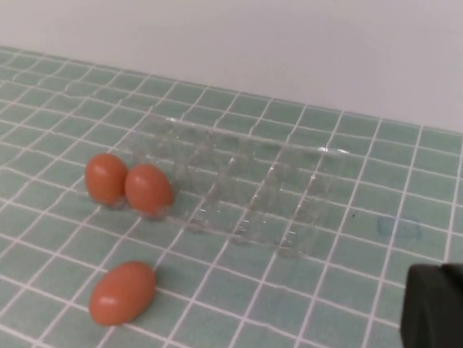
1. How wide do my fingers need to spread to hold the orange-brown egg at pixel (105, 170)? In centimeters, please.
approx. 3.8 centimeters
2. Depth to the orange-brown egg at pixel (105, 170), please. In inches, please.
approx. 18.7 inches
